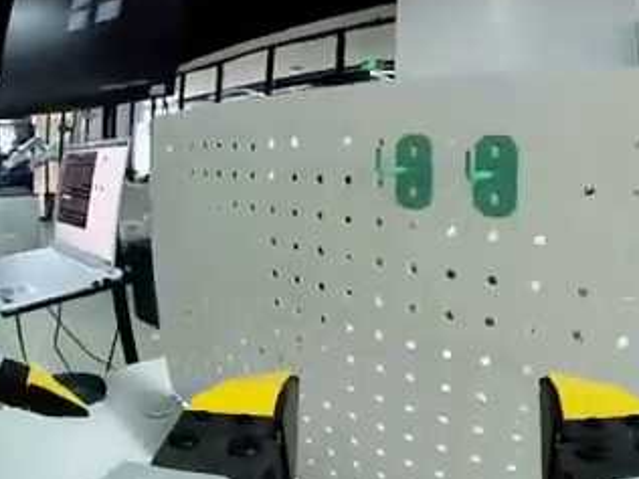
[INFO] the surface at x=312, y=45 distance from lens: 415.2 cm
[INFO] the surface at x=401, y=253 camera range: 26.3 cm
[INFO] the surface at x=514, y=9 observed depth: 228.5 cm
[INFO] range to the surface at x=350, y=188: 28.3 cm
